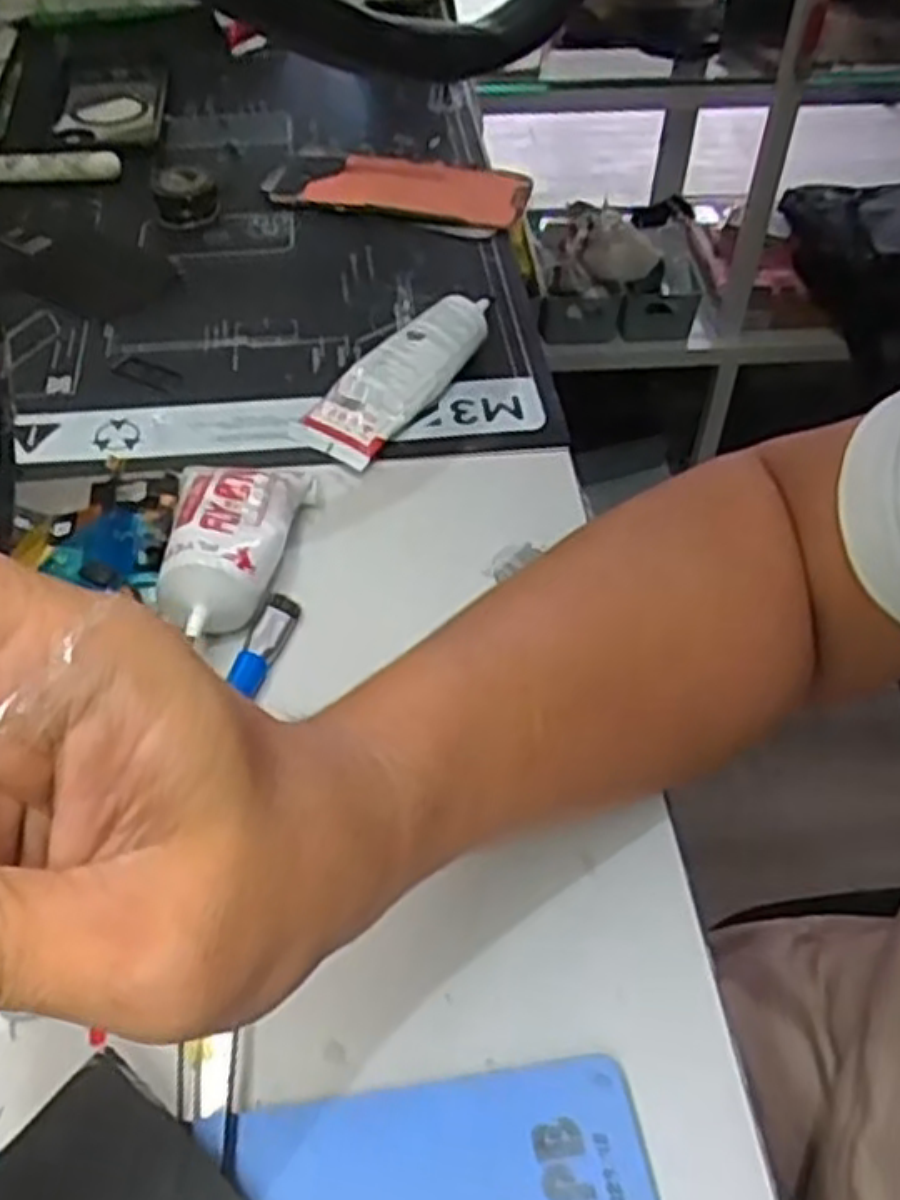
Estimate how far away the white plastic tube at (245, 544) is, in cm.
43.8
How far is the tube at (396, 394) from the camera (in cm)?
51.1
